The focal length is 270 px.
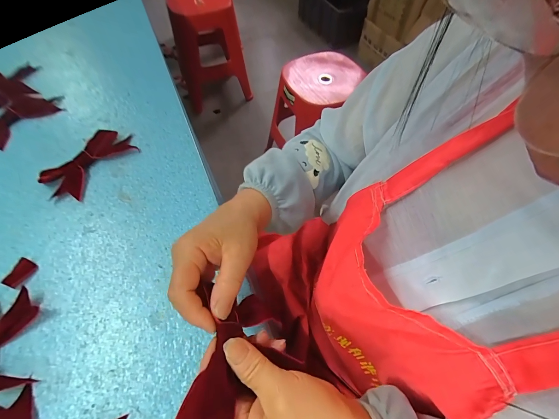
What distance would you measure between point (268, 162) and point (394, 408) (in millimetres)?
253

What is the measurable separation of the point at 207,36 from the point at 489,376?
1815 millimetres

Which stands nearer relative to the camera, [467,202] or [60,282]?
[467,202]

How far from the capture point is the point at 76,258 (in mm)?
341

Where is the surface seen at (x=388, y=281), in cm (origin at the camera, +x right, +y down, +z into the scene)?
(9.2, 6.1, 22.8)

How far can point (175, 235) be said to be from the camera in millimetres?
360

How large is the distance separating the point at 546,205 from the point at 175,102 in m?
0.524

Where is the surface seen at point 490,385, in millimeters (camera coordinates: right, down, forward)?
(130, 108, 165)

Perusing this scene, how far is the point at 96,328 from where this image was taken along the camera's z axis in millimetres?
301

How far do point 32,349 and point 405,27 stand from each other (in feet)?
5.576

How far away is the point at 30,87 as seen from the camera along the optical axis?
1.643 ft

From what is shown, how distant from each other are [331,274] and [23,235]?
399mm

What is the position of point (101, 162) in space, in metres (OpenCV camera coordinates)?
(-0.276, -0.073, 0.418)

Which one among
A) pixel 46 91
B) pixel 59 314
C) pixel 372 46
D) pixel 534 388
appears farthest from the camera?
pixel 372 46

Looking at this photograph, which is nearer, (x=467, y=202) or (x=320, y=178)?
(x=467, y=202)

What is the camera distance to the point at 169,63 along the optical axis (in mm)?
1764

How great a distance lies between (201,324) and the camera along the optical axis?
0.681 ft

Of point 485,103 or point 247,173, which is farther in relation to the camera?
point 247,173

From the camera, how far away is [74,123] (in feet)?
1.515

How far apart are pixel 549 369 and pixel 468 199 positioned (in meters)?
0.104

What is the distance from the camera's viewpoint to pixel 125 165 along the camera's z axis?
1.375 feet

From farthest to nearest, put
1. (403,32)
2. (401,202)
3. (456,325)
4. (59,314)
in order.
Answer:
(403,32) → (59,314) → (401,202) → (456,325)

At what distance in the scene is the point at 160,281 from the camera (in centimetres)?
32.9
